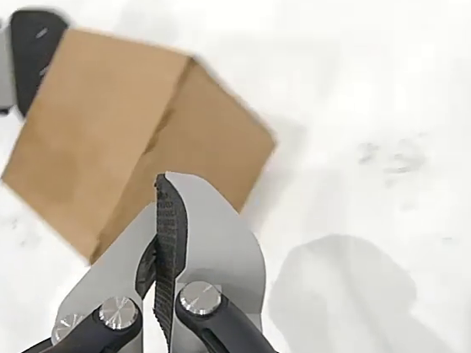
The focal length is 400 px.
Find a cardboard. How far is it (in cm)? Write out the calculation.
Location: (119, 114)
Endpoints: (89, 259), (186, 54)
Span in the image = sqrt((186 - 89)**2 + (259 - 54)**2) = 227 px
Actual span ~ 8.4 cm
Depth = focal length * actual span / span in the image = 400 * 8.4 / 227 = 14.8 cm
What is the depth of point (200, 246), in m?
0.094
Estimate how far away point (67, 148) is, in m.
0.169
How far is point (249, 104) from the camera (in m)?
0.209
